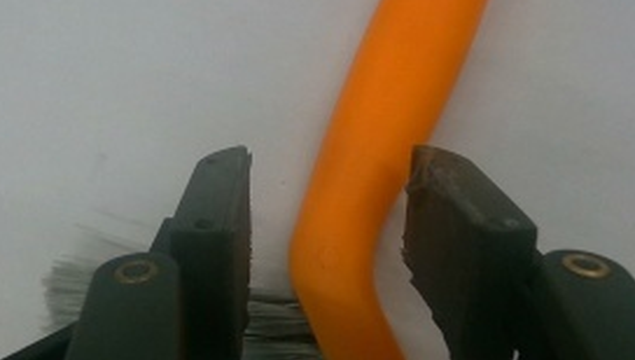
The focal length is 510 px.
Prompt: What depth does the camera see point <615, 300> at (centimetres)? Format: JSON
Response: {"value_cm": 6.5}

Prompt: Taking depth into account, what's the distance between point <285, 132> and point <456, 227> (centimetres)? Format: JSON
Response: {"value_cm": 6.6}

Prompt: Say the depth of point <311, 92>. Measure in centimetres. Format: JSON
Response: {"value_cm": 13.7}

